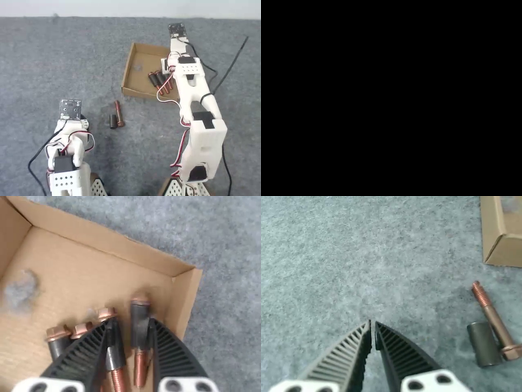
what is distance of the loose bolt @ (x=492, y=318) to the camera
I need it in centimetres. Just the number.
15.6
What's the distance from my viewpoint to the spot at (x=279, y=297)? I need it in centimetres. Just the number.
19.0
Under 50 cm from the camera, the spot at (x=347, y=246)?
Yes.
